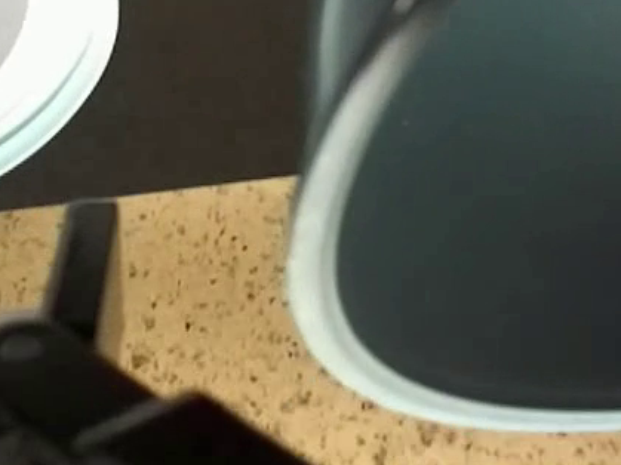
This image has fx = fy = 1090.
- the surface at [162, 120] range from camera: 0.351 m
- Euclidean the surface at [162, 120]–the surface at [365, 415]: 0.141 m
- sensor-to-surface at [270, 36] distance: 0.320 m
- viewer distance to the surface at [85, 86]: 0.287 m
